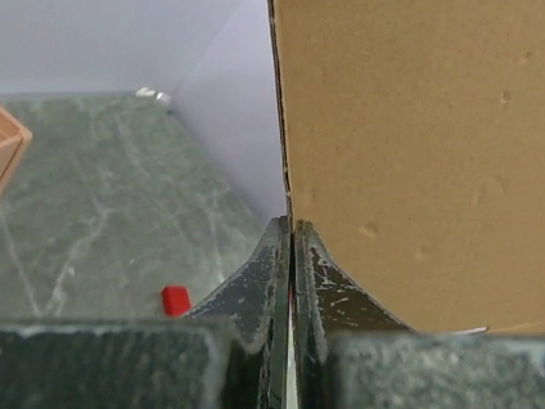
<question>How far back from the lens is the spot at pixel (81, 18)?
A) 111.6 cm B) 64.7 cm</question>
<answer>B)</answer>
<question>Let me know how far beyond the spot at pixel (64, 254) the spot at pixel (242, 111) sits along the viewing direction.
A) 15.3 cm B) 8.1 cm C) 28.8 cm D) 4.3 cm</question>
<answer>C)</answer>
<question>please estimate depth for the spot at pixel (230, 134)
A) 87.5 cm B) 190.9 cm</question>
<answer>A)</answer>
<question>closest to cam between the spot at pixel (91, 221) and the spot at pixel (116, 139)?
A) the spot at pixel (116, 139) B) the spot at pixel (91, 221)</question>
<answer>B)</answer>
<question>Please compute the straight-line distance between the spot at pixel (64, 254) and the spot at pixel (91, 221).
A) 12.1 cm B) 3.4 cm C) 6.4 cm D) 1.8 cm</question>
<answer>C)</answer>
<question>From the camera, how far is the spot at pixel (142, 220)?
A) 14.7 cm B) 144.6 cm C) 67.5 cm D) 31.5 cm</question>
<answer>C)</answer>
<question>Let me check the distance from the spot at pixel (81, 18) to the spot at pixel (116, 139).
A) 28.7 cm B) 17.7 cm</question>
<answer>B)</answer>
